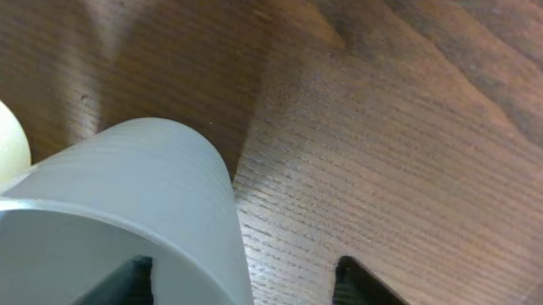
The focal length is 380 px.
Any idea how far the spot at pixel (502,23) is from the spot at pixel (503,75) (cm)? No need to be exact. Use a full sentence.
Between the spot at pixel (502,23) and the spot at pixel (503,75), the distance is 2 cm.
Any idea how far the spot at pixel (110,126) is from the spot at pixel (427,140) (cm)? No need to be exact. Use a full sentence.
Between the spot at pixel (110,126) and the spot at pixel (427,140), the distance is 12 cm.
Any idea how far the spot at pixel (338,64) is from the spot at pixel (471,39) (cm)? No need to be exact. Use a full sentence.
Between the spot at pixel (338,64) and the spot at pixel (471,39), the distance is 5 cm.
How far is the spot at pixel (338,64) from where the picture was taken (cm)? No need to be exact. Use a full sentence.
The camera sees the spot at pixel (338,64) at a depth of 14 cm.
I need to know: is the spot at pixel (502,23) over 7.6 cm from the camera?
Yep.
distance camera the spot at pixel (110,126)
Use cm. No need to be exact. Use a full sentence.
From the lens, the spot at pixel (110,126) is about 14 cm away.
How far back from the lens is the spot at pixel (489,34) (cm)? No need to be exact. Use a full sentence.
As far as I can tell, the spot at pixel (489,34) is 14 cm from the camera.
